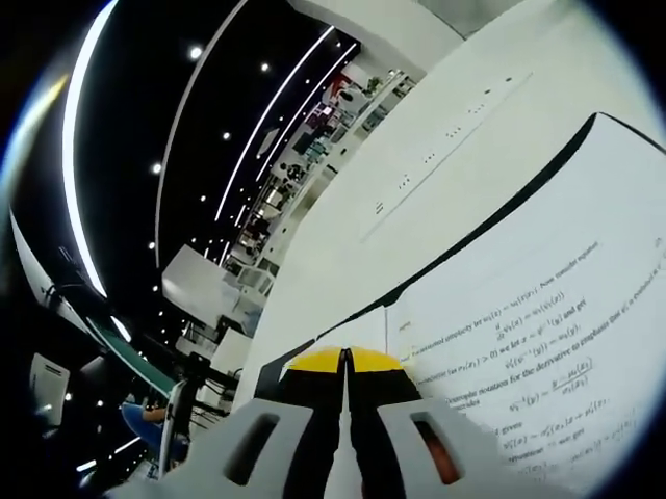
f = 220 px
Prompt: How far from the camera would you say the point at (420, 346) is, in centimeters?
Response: 8.9 centimeters

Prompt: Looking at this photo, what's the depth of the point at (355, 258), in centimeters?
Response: 23.0 centimeters

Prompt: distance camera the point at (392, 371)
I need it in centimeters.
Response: 8.4 centimeters

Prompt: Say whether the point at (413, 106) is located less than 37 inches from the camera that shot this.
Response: yes

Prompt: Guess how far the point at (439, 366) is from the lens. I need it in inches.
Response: 2.9 inches

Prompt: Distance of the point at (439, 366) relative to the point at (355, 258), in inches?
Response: 6.4 inches

